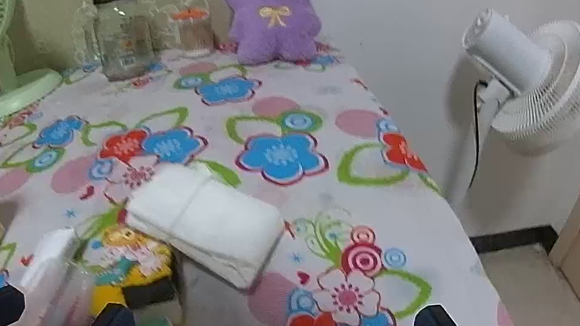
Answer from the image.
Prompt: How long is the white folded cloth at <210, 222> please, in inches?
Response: 3 in.

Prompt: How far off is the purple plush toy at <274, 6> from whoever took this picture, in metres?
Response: 0.49 m.

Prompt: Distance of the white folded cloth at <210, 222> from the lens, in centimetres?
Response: 22 cm.

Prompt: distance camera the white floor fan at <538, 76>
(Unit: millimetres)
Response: 500 mm.

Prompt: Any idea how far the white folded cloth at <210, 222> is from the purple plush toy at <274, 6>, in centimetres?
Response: 41 cm.

